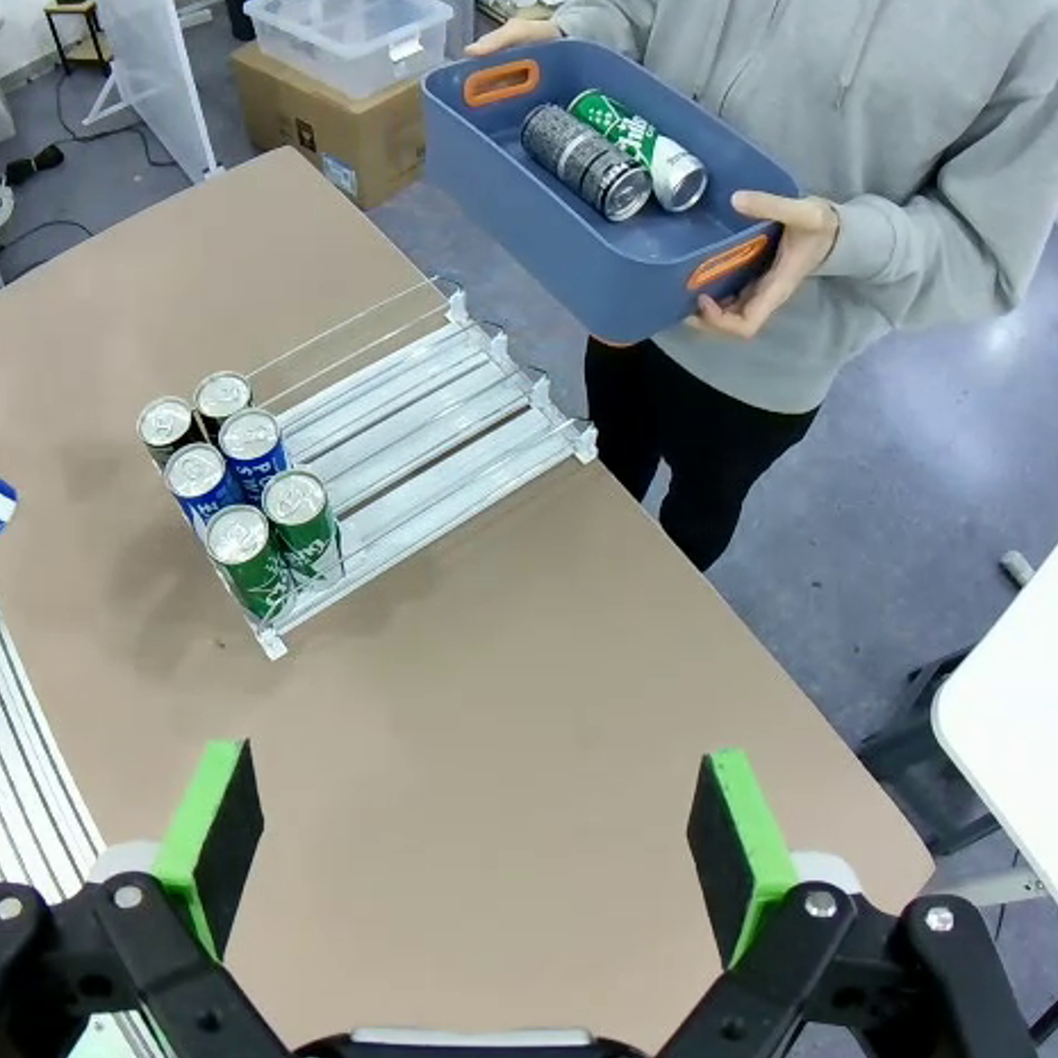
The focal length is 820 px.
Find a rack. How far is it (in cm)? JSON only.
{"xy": [433, 431], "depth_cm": 82.6}
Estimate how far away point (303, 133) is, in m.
2.150
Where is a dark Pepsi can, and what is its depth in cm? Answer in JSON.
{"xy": [251, 447], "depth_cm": 65.7}
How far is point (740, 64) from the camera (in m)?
0.585
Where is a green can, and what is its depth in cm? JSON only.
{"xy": [246, 560], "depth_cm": 61.6}
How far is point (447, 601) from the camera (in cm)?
74.9
